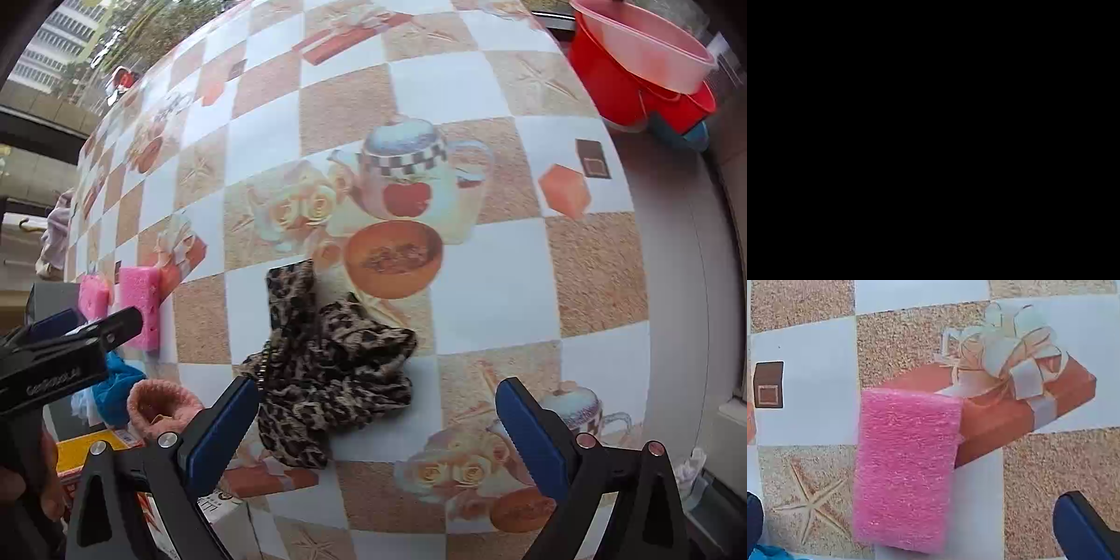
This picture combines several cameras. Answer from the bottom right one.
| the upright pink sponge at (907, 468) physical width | 4.1 centimeters |
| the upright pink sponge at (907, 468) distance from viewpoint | 14.3 centimeters |
